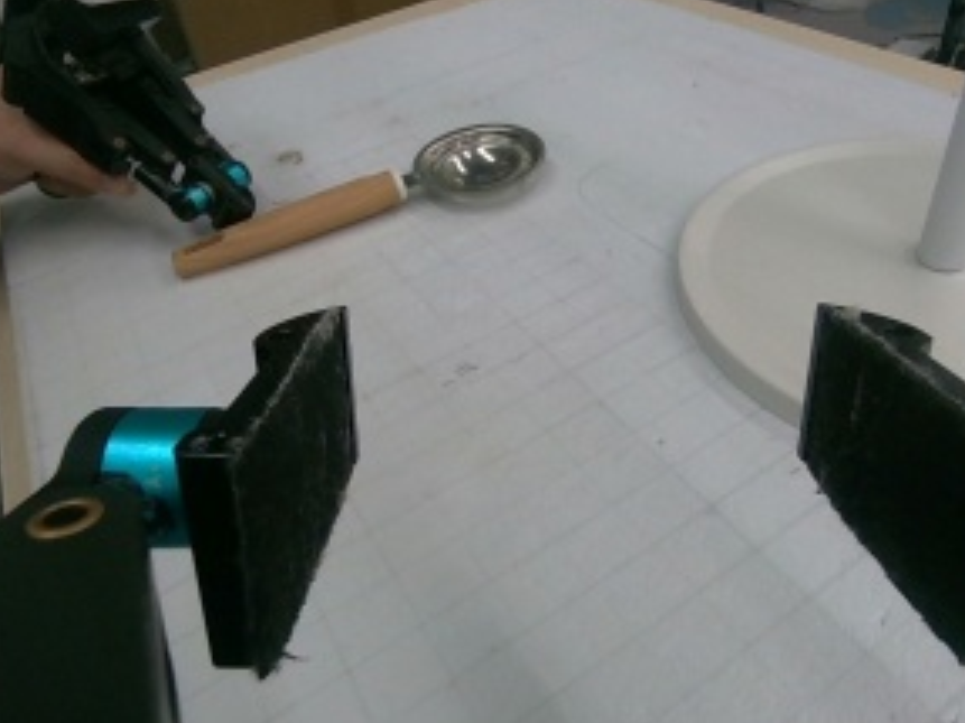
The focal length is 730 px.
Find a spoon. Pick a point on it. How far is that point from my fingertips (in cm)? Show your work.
Where the fingertips would meet: pixel (563, 370), depth ≈ 11.2 cm
Spoon: pixel (331, 213), depth ≈ 37.9 cm
Forward = object depth − fingertip depth = 37.9 − 11.2 = 26.7 cm
Right of the fingertips ≈ -9.9 cm
Down from the fingertips ≈ -6.6 cm
Total distance = √(forward² + right² + down²) = √(26.7² + (-9.9)² + (-6.6)²) = 29.2 cm
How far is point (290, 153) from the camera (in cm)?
46.6
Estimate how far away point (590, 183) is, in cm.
39.3
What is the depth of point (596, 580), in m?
0.22
